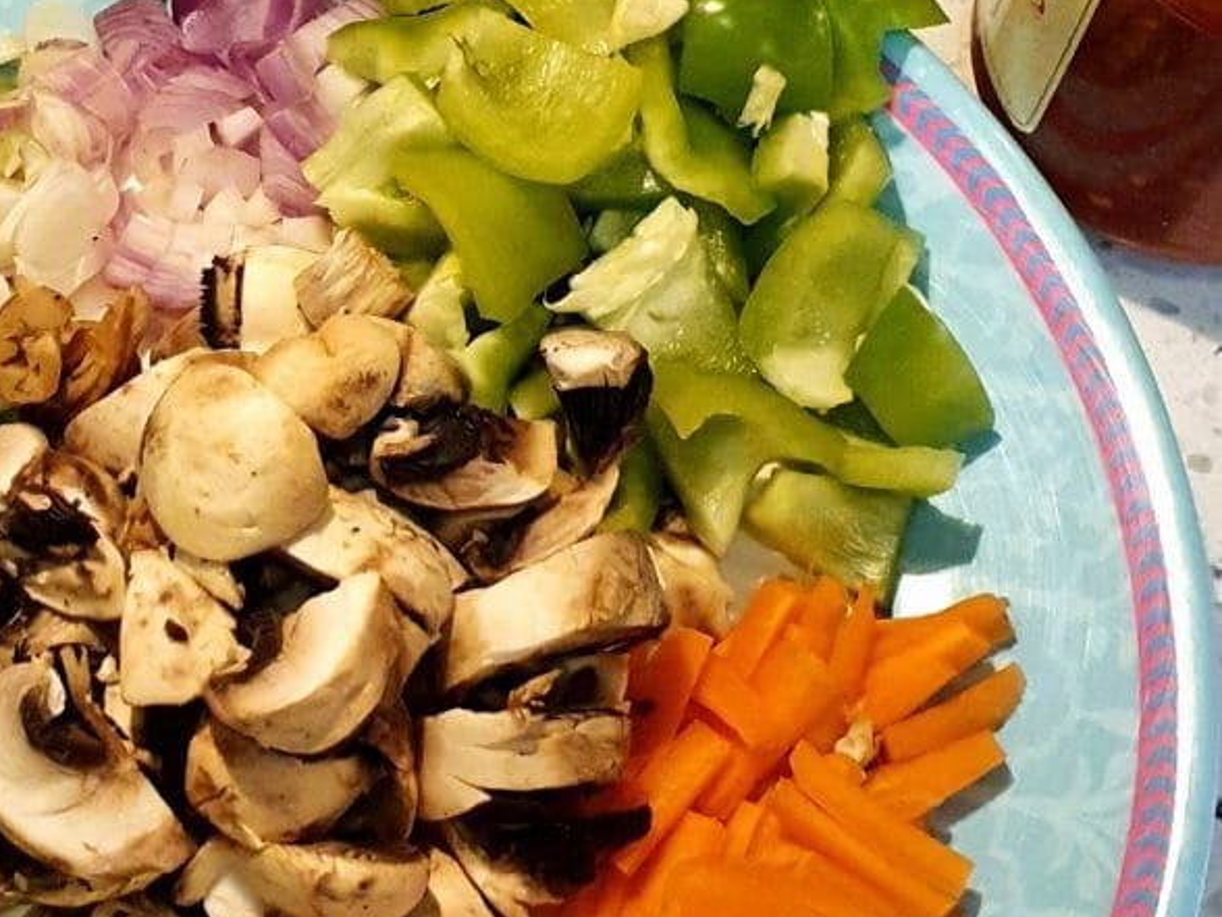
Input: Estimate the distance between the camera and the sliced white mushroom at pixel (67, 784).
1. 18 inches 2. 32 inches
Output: 1.
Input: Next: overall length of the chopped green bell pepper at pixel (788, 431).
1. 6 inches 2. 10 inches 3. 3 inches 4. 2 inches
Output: 4.
